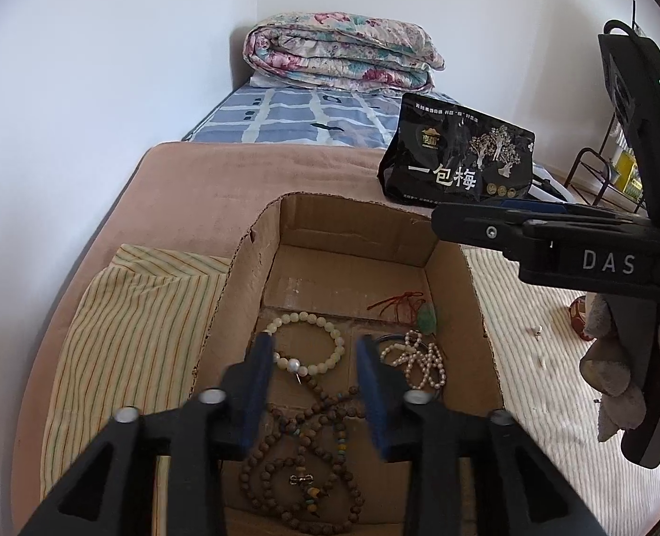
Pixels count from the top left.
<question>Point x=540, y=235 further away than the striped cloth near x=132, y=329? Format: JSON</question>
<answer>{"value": false}</answer>
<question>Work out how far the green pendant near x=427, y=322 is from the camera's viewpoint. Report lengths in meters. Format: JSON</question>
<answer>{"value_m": 0.24}</answer>
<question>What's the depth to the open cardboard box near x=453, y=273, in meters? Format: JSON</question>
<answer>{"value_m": 0.23}</answer>
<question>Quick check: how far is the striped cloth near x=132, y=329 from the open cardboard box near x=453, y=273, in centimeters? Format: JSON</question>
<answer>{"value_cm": 28}</answer>
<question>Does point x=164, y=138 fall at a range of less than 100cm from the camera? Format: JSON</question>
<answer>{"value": true}</answer>
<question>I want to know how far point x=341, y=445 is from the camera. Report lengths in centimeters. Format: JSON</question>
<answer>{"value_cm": 16}</answer>
